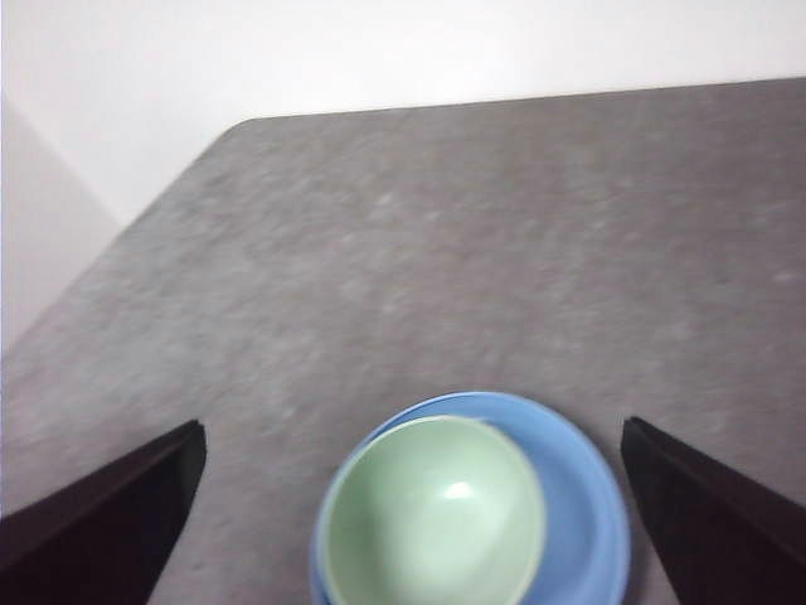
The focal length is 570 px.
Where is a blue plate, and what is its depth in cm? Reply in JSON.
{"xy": [586, 504], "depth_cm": 36.1}
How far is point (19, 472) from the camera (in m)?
0.57
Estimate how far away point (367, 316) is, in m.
0.55
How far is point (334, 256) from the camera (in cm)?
64.1
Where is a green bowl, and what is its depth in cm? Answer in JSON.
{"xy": [436, 514], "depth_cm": 39.0}
